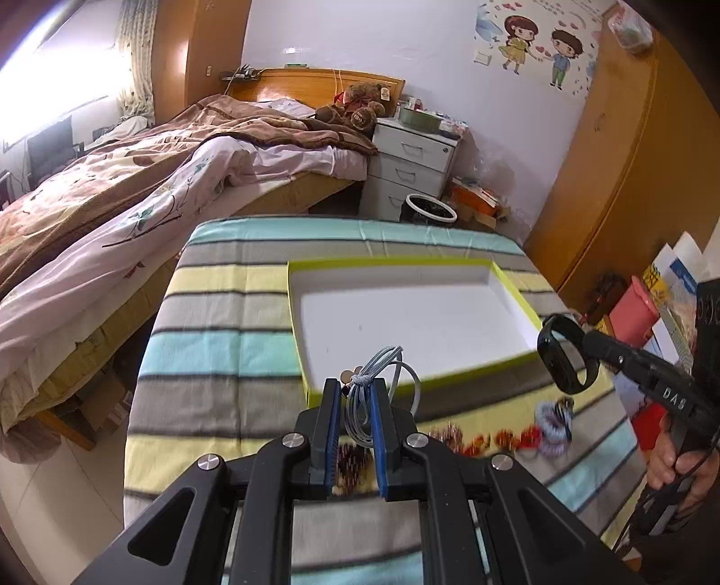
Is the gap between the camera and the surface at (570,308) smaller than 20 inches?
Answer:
nope
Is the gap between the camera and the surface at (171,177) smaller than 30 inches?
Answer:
yep
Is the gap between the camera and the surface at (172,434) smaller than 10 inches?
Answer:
yep
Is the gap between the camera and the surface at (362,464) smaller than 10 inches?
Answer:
yep
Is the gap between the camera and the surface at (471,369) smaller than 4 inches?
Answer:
nope
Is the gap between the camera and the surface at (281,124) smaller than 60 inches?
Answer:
yep
